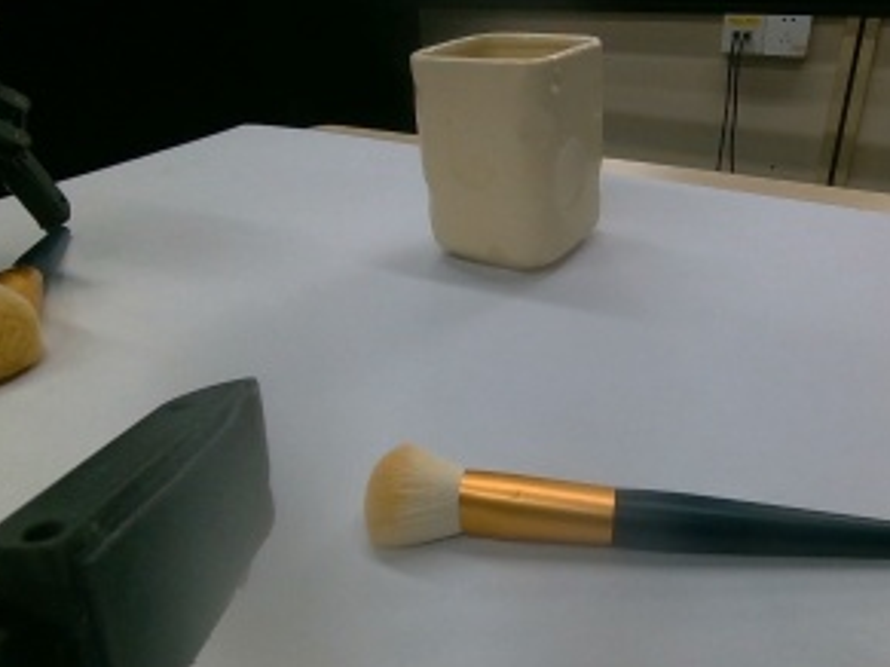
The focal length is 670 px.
The cup or the gold ferrule at pixel x=518, y=506: which one is farther away from the camera?
A: the gold ferrule
B: the cup
B

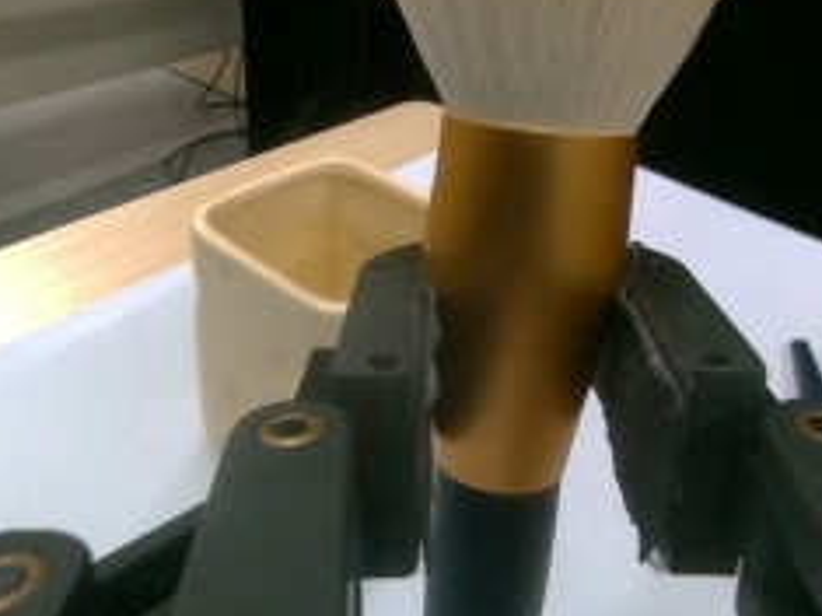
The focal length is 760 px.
The cup or the gold ferrule: which one is farther away from the camera?
A: the cup
B: the gold ferrule
A

